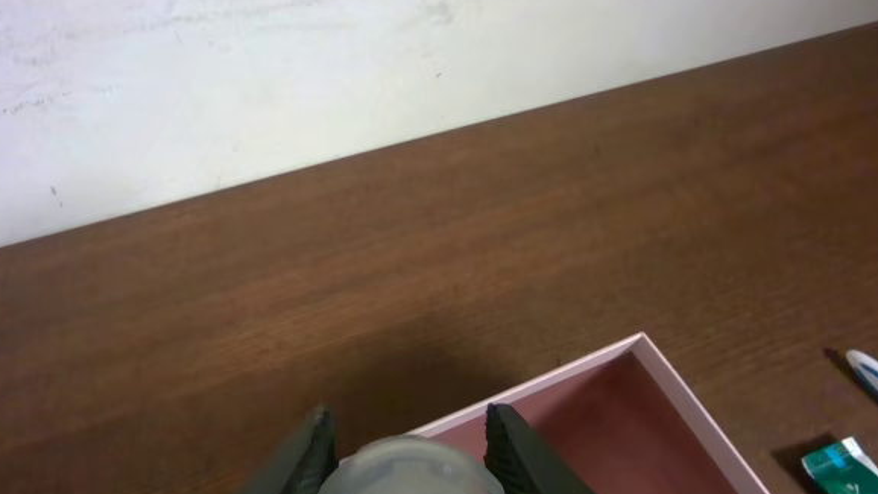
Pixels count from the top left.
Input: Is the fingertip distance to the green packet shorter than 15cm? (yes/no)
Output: No.
